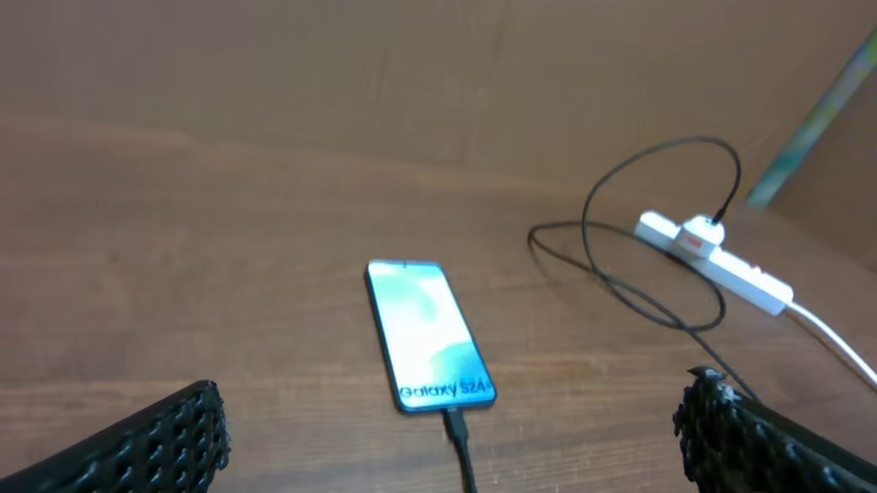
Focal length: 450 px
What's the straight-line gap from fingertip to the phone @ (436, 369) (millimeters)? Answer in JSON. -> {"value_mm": 242}
